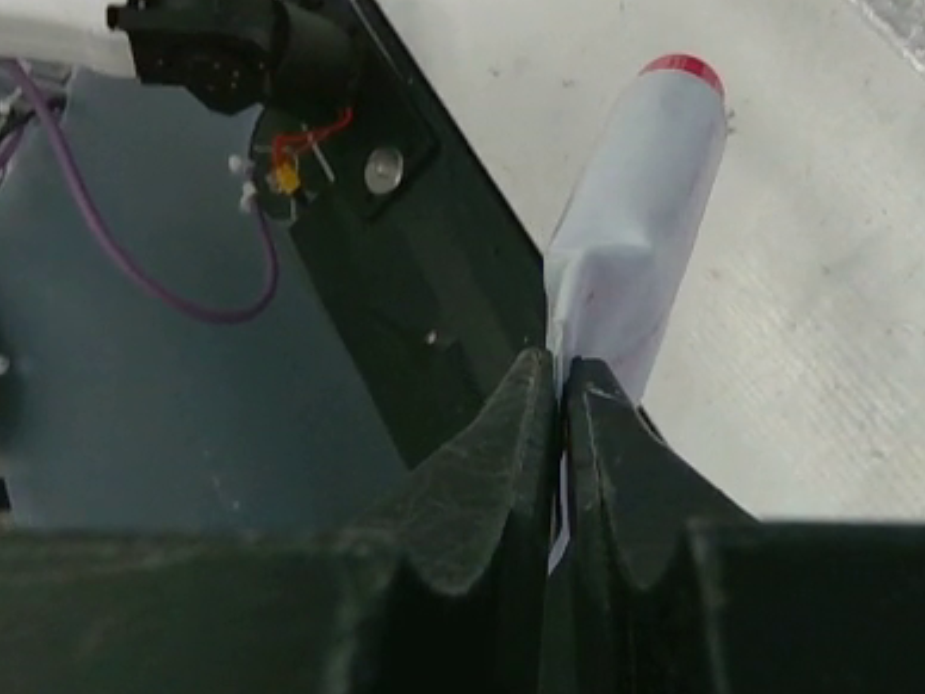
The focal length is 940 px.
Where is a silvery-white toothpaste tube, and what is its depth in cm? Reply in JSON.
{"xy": [621, 246], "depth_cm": 15.7}
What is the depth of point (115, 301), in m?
0.705
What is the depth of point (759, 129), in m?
0.429
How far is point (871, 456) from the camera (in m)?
0.379
